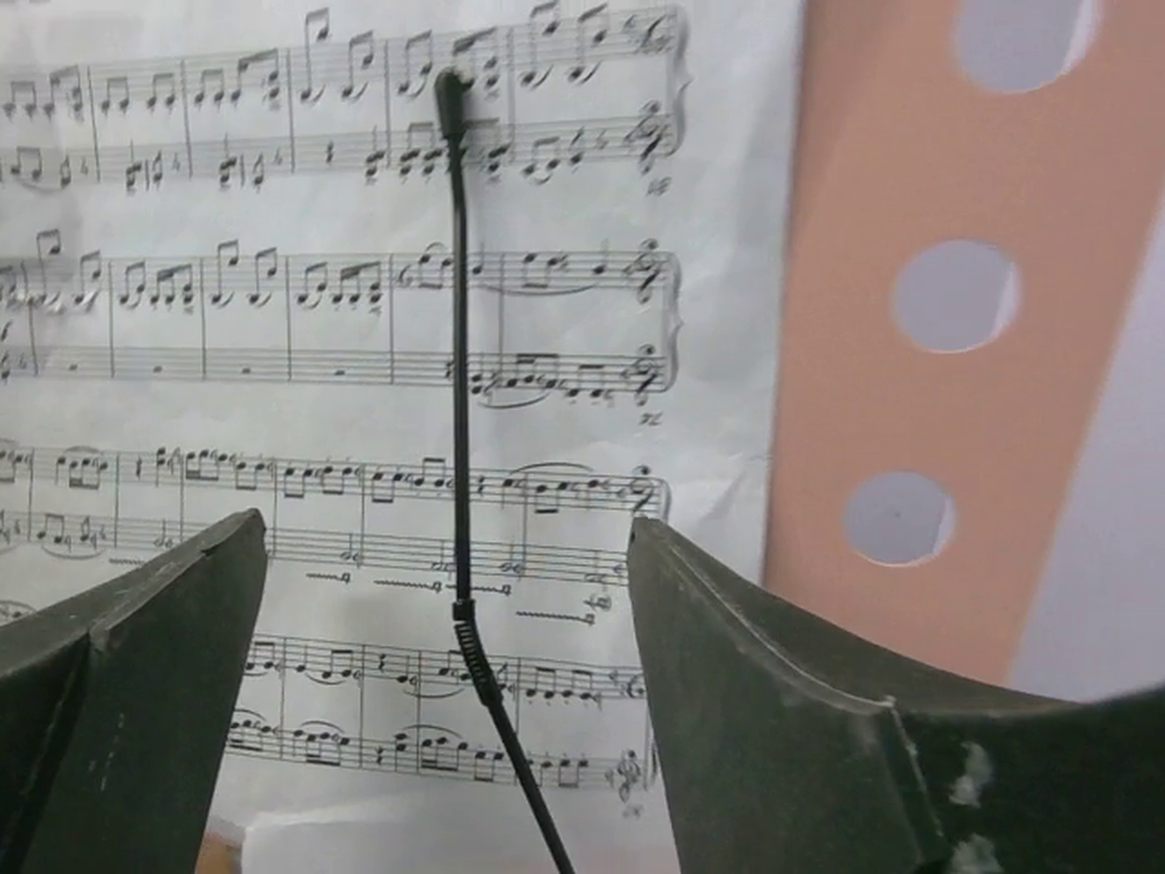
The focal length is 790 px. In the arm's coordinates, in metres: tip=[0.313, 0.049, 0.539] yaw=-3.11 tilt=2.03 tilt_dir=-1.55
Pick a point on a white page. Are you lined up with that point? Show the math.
White page: pixel (144, 186)
Spot straight below the gripper: (455, 799)
Offset right in the picture ~ -0.069 m
Offset up in the picture ~ 0.061 m
Picture right, in the arm's axes = (cos(yaw), sin(yaw)) = (cos(-3.11), sin(-3.11)) = (-1.000, -0.032)
Picture up, in the arm's axes = (-sin(yaw), cos(yaw)) = (0.032, -1.000)
Move = offset right * picture right + offset up * picture up = -0.069 * (-1.000, -0.032) + 0.061 * (0.032, -1.000) = (0.071, -0.059) m
New position = tip + move = (0.313, 0.049) + (0.071, -0.059) = (0.384, -0.010) m
Distance to move = sqrt(0.071**2 + (-0.059)**2) = 0.092 m
Lined up (within 0.02 m)? 0.092 >= 0.02, so no
